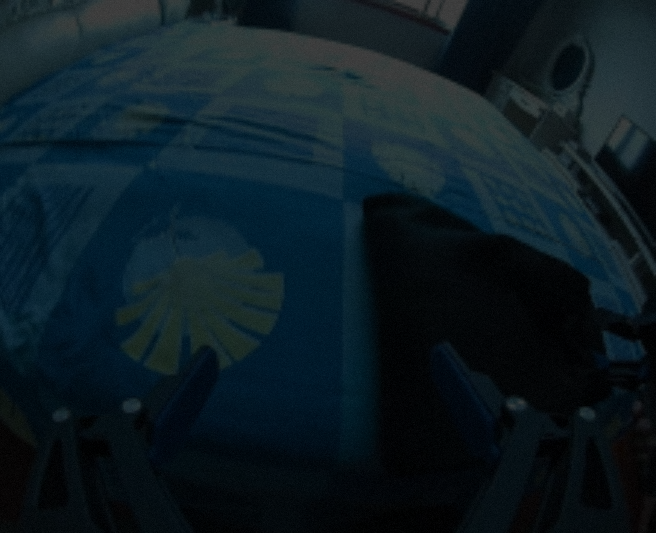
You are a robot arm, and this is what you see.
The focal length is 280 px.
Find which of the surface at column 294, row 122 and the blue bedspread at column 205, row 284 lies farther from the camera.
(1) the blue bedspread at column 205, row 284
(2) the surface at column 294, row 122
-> (2) the surface at column 294, row 122
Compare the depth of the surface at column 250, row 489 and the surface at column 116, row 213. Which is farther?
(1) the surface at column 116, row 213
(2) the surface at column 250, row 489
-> (1) the surface at column 116, row 213
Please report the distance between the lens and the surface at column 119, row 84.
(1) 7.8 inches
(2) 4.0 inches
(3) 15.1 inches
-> (3) 15.1 inches
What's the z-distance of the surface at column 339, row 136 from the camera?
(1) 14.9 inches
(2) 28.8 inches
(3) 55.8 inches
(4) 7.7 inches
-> (1) 14.9 inches
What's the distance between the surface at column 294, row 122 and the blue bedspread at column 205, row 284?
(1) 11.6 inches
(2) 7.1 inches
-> (1) 11.6 inches
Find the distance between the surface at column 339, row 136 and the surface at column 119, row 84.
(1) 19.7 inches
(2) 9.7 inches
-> (1) 19.7 inches
